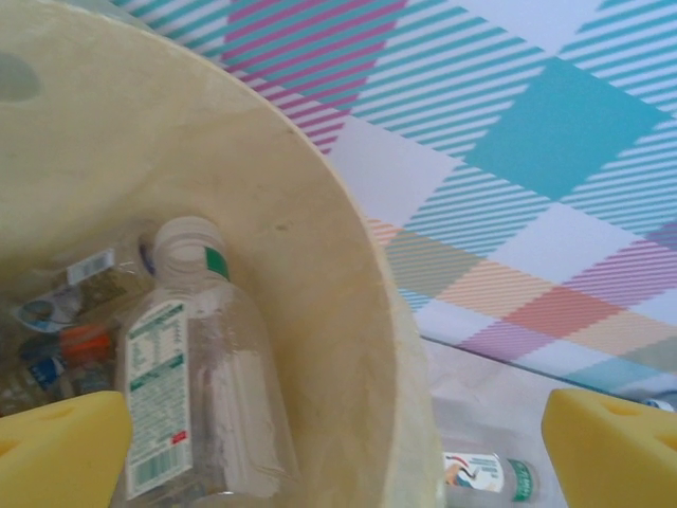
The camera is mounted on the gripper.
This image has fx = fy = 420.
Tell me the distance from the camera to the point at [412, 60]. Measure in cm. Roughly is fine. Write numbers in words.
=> twenty-four centimetres
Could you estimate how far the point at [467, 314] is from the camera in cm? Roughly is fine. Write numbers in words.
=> forty-seven centimetres
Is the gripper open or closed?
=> It is open.
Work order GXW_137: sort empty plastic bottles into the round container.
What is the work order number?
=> GXW_137
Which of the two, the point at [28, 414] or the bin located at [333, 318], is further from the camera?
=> the bin located at [333, 318]
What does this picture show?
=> A gripper with yellow fingers is above a cream-coloured round container holding an empty clear plastic bottle and other items, with a checked, striped cloth and another bottle outside it.
